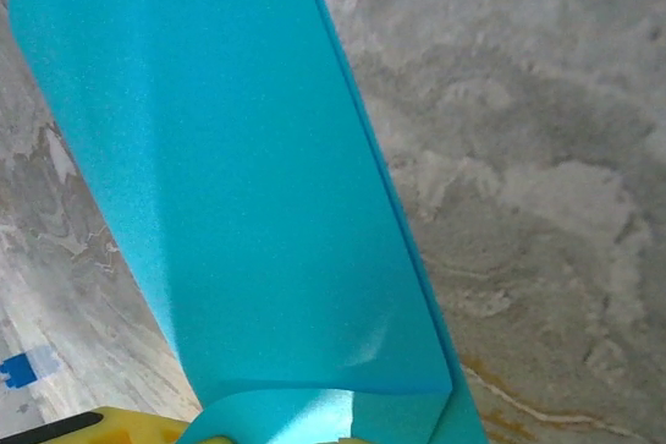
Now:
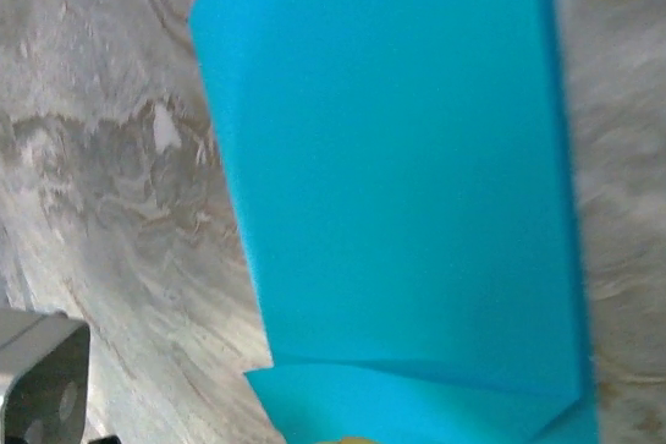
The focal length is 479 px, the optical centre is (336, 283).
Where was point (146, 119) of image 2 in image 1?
[44, 147]
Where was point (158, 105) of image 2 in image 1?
[48, 132]
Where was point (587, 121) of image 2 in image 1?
[424, 76]
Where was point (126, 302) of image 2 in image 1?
[82, 341]
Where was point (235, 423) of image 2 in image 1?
out of view
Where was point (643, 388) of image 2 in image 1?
[562, 429]
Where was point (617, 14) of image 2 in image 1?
out of view
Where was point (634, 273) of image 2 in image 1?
[522, 277]
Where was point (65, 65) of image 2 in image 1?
out of view
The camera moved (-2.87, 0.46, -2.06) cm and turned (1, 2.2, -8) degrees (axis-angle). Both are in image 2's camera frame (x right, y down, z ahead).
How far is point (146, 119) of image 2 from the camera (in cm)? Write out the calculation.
Same point in image 1: (44, 147)
Lens distortion: small
With the camera's turn undone = (44, 147) rotated by (-1, -2.2, 8) degrees = (42, 112)
Disparity in x = 42 - 146 = -104 px
Pixels from centre = 42 - 336 = -294 px
Depth = (focal length * move right - pixels from centre * move ahead) / disparity = (479 * (-2.87) - (-294) * (-2.06)) / (-104) = (-1374.73 - 605.64) / (-104) = -1980.37 / (-104) = 19.0 cm
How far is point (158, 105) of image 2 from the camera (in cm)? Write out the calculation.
Same point in image 1: (48, 132)
Lens distortion: small
With the camera's turn undone = (48, 132) rotated by (-1, -2.2, 8) degrees = (48, 97)
Disparity in x = 48 - 158 = -110 px
Pixels from centre = 48 - 336 = -288 px
Depth = (focal length * move right - pixels from centre * move ahead) / disparity = (479 * (-2.87) - (-288) * (-2.06)) / (-110) = (-1374.73 - 593.28) / (-110) = -1968.01 / (-110) = 17.9 cm
